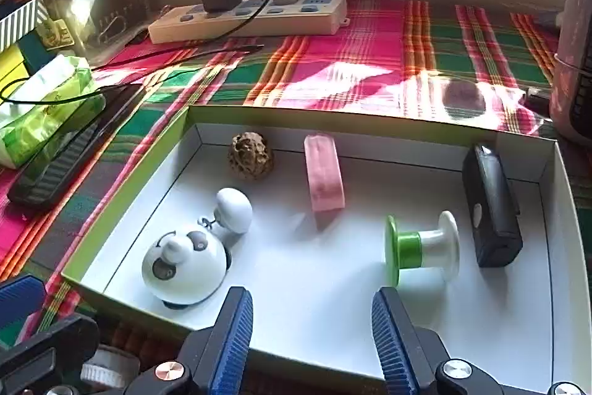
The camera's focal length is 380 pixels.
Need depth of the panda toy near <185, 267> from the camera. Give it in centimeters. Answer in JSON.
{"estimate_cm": 17.7}
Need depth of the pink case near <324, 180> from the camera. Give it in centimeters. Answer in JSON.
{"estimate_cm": 20.2}
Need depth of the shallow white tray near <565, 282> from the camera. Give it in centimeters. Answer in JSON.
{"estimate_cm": 14.7}
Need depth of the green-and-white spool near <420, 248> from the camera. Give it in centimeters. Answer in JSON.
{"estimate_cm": 16.3}
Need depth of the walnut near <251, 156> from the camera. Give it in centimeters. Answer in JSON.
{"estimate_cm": 21.9}
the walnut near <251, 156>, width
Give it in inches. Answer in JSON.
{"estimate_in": 1.0}
